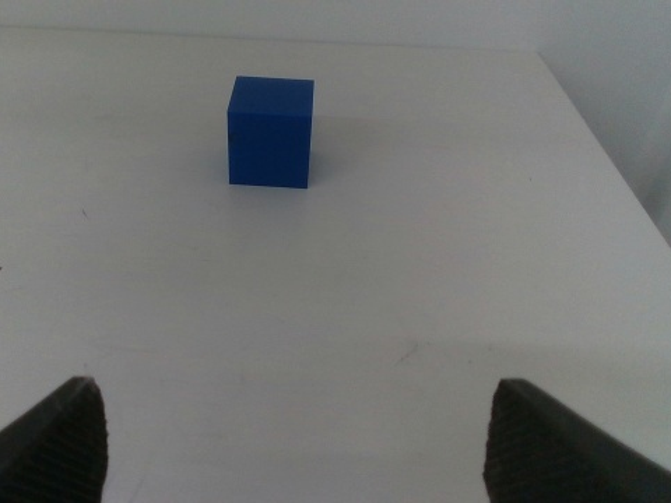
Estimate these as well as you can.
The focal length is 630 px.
offset from gripper axis to the blue cube seen at (270,129): Left: 0.6 cm and up: 0.7 cm
gripper advance needed to reach the blue cube seen at (270,129): 28.5 cm
